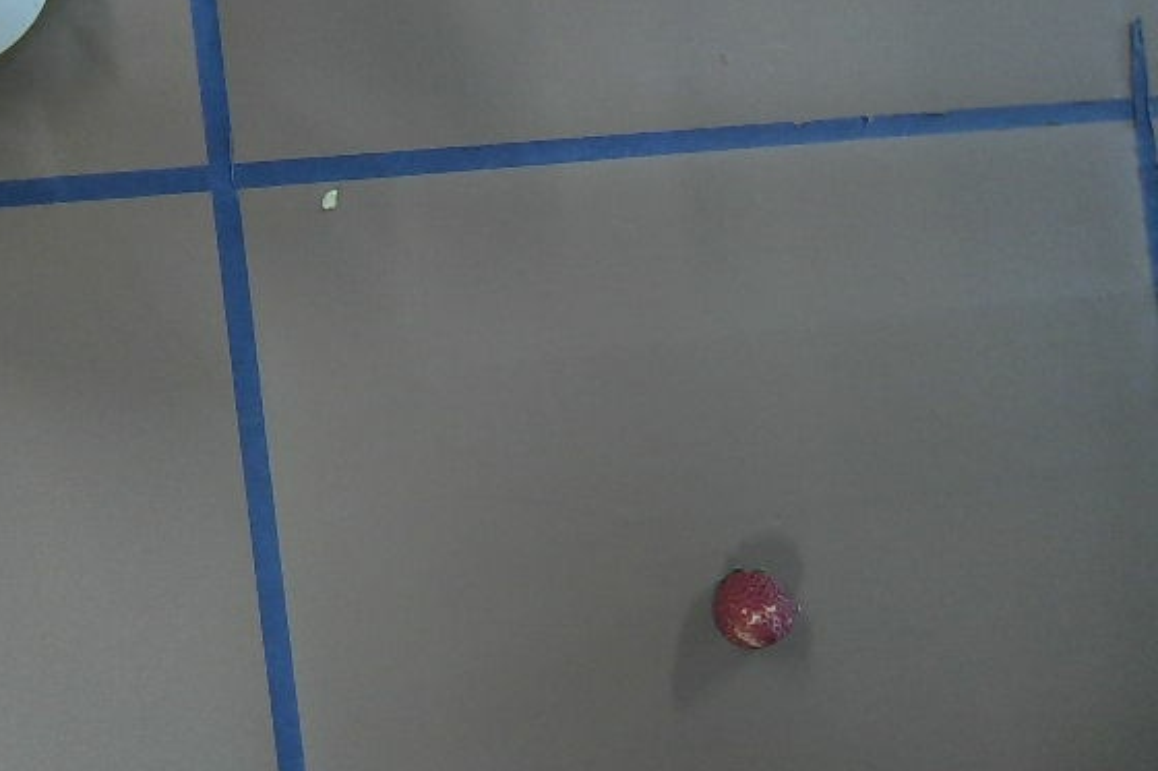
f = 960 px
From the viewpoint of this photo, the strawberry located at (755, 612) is 37cm away.
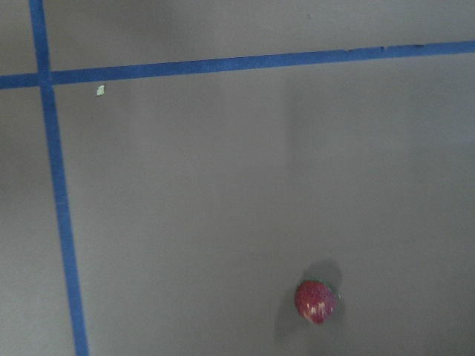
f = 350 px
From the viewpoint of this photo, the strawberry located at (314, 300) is 26cm away.
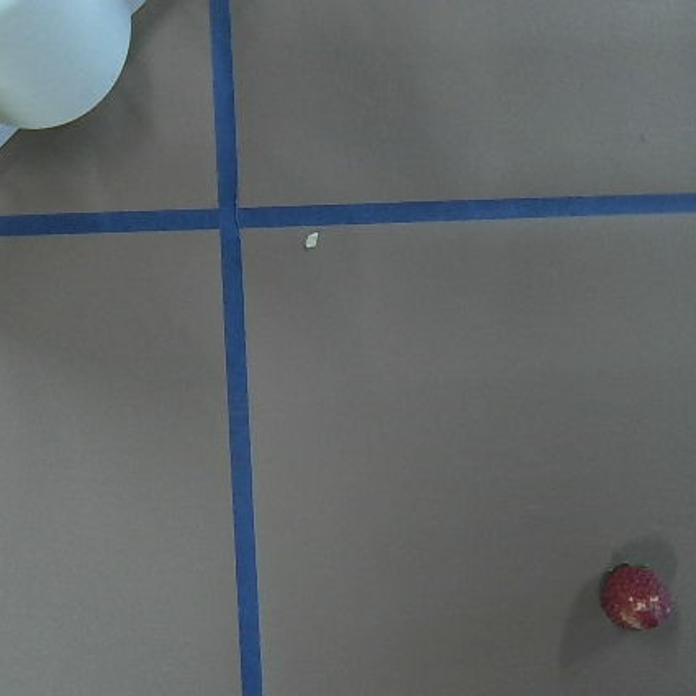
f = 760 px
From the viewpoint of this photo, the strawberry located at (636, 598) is 35cm away.
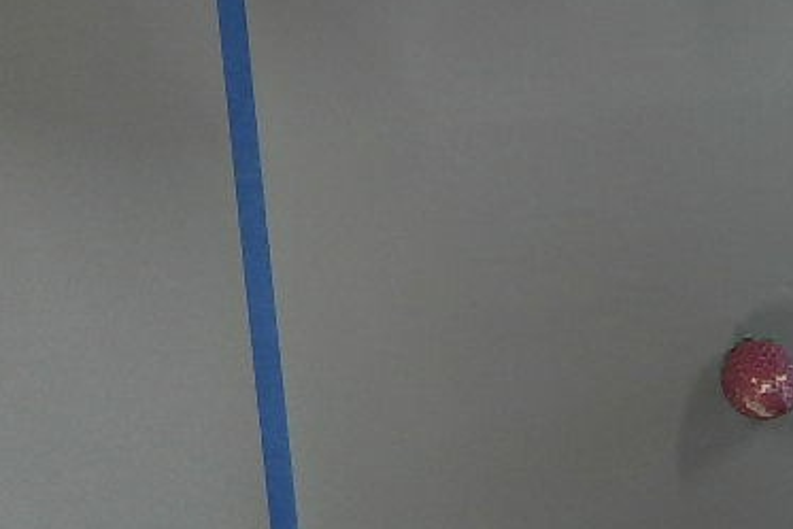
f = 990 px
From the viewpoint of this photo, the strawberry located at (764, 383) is 37cm away.
